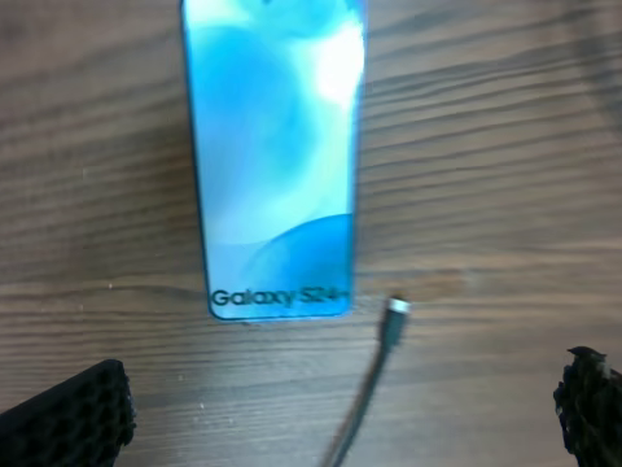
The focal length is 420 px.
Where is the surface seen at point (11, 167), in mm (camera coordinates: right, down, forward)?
(-139, -30, 201)

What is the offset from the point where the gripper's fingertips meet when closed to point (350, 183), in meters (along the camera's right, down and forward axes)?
(0.015, -0.058, 0.108)

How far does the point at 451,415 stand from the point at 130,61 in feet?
0.879

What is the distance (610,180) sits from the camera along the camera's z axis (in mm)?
219

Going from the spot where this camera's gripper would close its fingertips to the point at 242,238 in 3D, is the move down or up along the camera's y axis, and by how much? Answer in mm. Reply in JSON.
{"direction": "up", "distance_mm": 32}

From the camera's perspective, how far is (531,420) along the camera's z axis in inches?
10.65

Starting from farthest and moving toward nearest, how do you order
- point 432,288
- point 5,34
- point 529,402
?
point 529,402 → point 432,288 → point 5,34

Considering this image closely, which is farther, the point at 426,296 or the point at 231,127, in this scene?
the point at 426,296

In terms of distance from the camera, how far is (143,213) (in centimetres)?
21.1

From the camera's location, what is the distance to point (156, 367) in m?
0.240

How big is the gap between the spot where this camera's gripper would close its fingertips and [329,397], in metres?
0.171

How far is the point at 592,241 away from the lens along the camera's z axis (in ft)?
0.757

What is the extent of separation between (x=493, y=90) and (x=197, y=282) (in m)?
0.178

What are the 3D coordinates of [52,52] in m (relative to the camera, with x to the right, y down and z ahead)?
(-0.112, -0.078, 0.187)

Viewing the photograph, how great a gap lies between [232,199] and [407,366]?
0.470ft

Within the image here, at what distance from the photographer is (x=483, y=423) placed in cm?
26.8

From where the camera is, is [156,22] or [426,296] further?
[426,296]

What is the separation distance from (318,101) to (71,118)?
0.112 metres

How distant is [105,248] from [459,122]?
18.8 centimetres

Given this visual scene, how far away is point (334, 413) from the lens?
0.845 ft

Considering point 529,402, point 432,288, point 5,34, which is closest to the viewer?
point 5,34

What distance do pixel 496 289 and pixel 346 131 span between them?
0.127 m

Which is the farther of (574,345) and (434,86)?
(574,345)

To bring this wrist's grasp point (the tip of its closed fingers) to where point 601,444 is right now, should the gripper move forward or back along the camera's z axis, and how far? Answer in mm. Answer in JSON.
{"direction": "back", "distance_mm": 18}

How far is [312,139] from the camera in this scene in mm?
195

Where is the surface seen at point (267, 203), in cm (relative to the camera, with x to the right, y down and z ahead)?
(-2.1, -1.5, 20.4)

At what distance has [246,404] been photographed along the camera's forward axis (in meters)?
0.251
